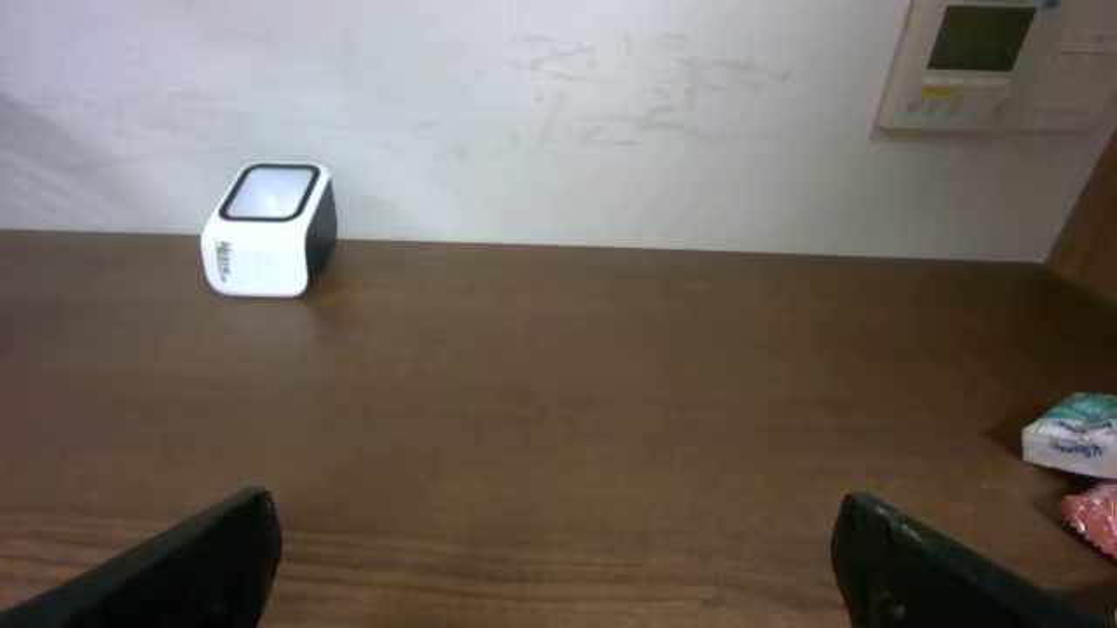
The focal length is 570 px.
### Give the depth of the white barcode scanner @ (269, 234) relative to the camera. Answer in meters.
about 0.485 meters

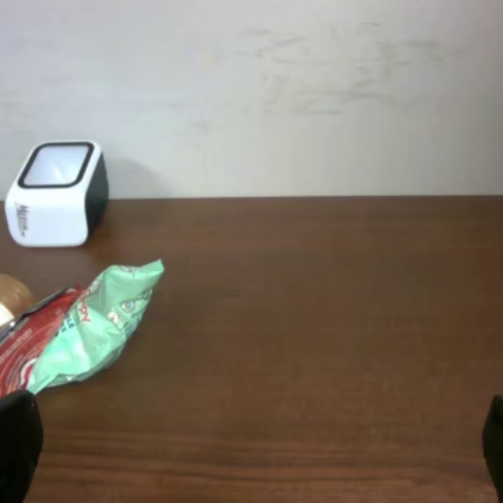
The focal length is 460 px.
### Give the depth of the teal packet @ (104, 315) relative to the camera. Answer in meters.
about 0.333 meters

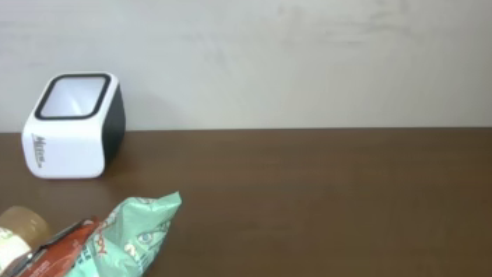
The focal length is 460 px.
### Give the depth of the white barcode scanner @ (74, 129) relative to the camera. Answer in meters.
about 0.495 meters

